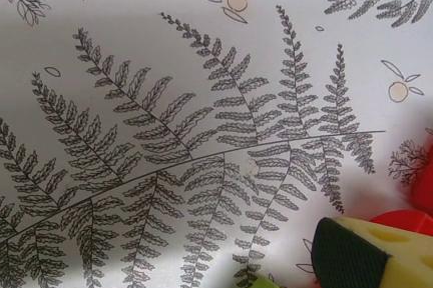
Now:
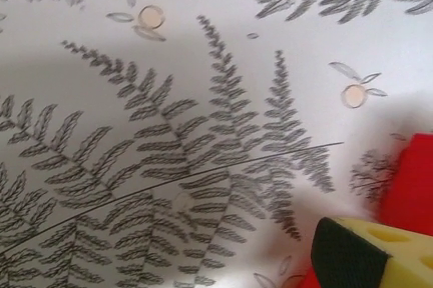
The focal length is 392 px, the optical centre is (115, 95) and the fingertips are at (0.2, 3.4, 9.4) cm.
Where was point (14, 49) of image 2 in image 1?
[118, 14]
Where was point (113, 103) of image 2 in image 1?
[199, 73]
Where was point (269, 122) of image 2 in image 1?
[326, 106]
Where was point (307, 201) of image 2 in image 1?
[351, 179]
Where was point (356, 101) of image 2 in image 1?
[399, 96]
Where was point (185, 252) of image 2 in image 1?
[247, 213]
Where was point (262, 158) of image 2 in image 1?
[318, 137]
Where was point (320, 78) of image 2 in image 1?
[371, 72]
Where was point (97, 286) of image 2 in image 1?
[169, 236]
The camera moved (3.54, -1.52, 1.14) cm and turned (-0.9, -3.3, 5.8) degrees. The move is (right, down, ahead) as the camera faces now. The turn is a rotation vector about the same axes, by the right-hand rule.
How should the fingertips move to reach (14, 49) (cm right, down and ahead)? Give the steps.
Same point in image 1: (118, 14)
Lens distortion: small
Corrected for the turn = (118, 14) rotated by (0.9, 3.3, -5.8) degrees = (132, 6)
Disparity in x = 132 - 14 = 118 px
Pixels from centre = 132 - 115 = 17 px
Depth = (focal length × move right - pixels from centre × move ahead) / disparity = (392 × 3.54 - 17 × 1.14) / 118 = (1387.68 - 19.38) / 118 = 1368.3 / 118 = 11.6 cm
Right of the camera = (x - centre x) × depth / focal length = (14 - 115) × 11.6 / 392 = -3.0 cm
Down from the camera = (y - centre y) × depth / focal length = (49 - 95) × 11.6 / 392 = -1.4 cm
From the fingertips = (right, down, depth) - fingertips = (-3.0, -1.4, 11.6) - (0.2, 3.4, 9.4) = (-3.2, -4.8, 2.2) cm
Is that point where the fingertips would close? no
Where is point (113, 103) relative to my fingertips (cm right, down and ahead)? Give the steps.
Same point in image 1: (199, 73)
Lens distortion: small
Corrected for the turn = (199, 73) rotated by (0.9, 3.3, -5.8) degrees = (220, 57)
Disparity in x = 220 - 113 = 107 px
Pixels from centre = 220 - 115 = 105 px
Depth = (focal length × move right - pixels from centre × move ahead) / disparity = (392 × 3.54 - 105 × 1.14) / 107 = (1387.68 - 119.7) / 107 = 1267.98 / 107 = 11.9 cm
Right of the camera = (x - centre x) × depth / focal length = (113 - 115) × 11.9 / 392 = -0.1 cm
Down from the camera = (y - centre y) × depth / focal length = (103 - 95) × 11.9 / 392 = 0.2 cm
From the fingertips = (right, down, depth) - fingertips = (-0.1, 0.2, 11.9) - (0.2, 3.4, 9.4) = (-0.3, -3.2, 2.5) cm
Is that point where the fingertips would close? no
